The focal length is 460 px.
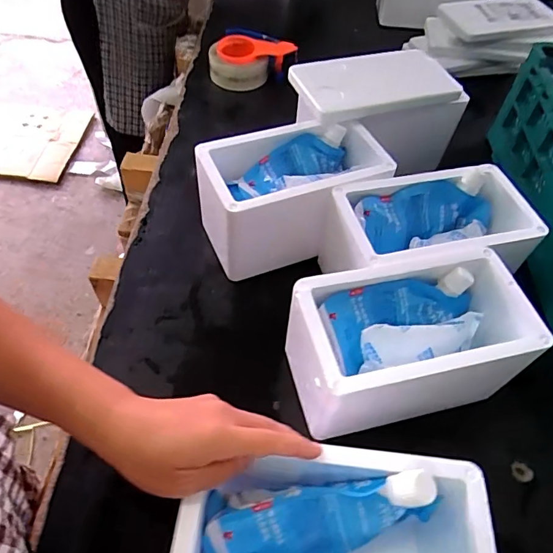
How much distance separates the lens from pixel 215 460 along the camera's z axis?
0.32m

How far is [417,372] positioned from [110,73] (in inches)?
41.99

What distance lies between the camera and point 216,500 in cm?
37.5

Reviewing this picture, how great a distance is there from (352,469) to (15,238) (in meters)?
1.63

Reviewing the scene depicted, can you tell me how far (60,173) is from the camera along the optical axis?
192.9 centimetres

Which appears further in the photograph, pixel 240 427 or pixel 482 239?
pixel 482 239

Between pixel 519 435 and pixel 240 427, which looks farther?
pixel 519 435

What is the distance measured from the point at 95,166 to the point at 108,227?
0.39 metres

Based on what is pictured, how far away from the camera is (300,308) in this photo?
0.44 meters

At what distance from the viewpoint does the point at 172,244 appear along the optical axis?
0.63 meters

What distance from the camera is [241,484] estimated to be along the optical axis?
0.38m

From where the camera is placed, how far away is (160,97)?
101.4 centimetres

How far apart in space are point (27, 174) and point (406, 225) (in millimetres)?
1829

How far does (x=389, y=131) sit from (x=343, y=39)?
497mm

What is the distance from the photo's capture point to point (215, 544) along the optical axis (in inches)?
13.69

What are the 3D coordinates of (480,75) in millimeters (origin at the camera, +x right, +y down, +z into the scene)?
(428, -421, 963)

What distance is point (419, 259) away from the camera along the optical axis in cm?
47.6

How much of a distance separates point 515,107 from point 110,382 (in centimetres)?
75.1

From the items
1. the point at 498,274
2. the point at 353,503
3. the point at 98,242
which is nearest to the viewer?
the point at 353,503

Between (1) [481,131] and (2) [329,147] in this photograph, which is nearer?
(2) [329,147]

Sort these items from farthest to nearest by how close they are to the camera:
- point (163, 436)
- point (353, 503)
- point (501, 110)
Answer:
point (501, 110) → point (353, 503) → point (163, 436)

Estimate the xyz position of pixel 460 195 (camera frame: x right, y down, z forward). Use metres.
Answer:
(0.225, -0.100, 0.561)

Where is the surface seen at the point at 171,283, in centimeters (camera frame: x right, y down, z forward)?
(-13.9, 1.0, 60.0)
